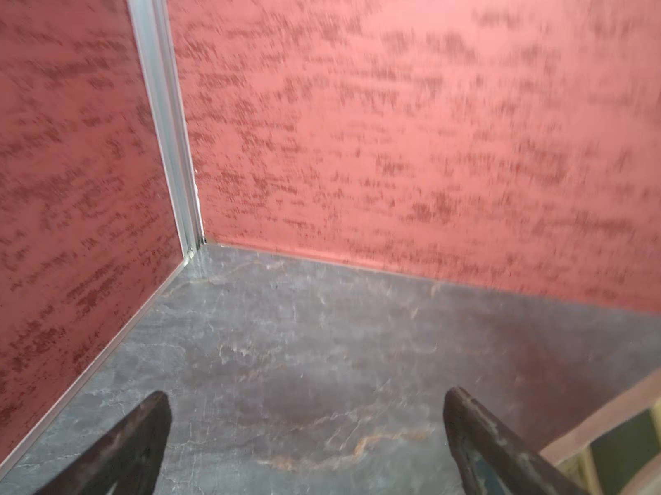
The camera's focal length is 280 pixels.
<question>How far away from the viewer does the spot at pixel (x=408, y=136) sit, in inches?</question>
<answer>Estimated at 16.3 in.</answer>
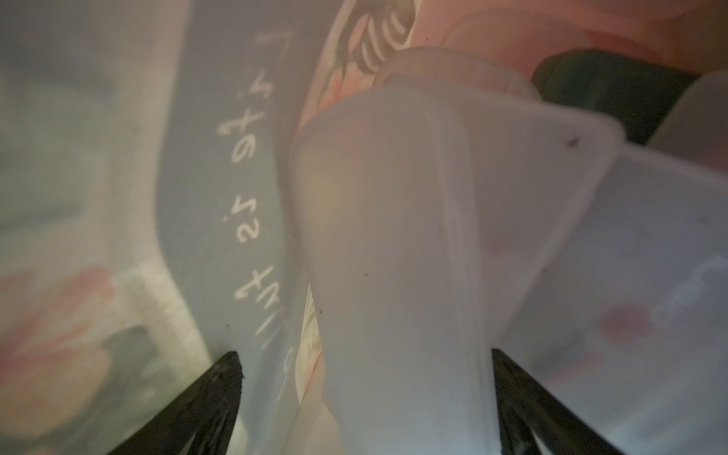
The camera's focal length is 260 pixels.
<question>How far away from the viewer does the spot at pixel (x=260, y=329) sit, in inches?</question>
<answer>Estimated at 4.7 in.</answer>
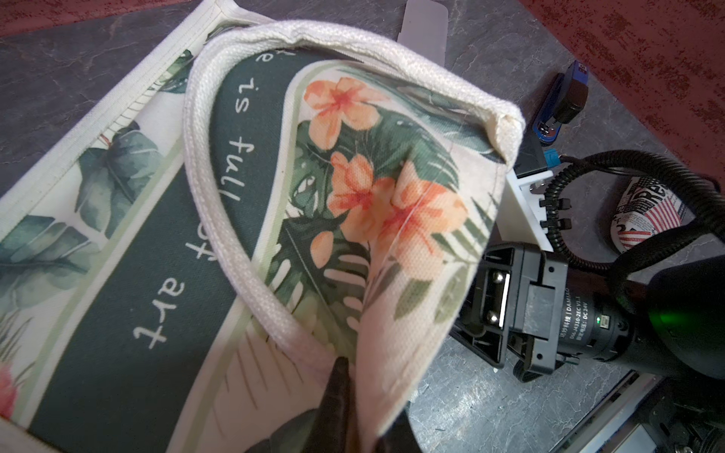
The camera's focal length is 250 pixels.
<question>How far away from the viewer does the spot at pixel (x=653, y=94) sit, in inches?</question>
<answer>Estimated at 17.7 in.</answer>
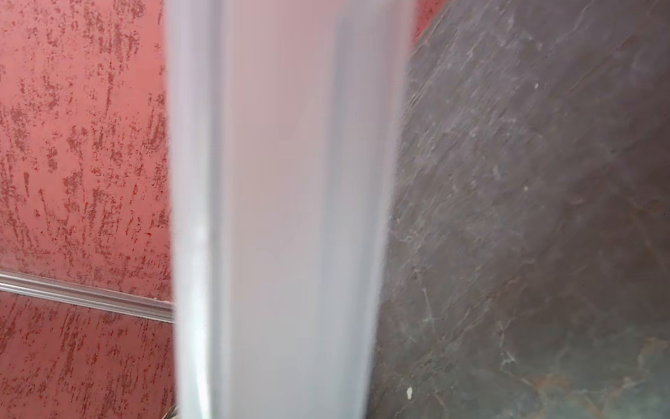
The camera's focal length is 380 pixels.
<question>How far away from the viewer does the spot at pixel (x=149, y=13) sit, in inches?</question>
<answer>Estimated at 13.5 in.</answer>
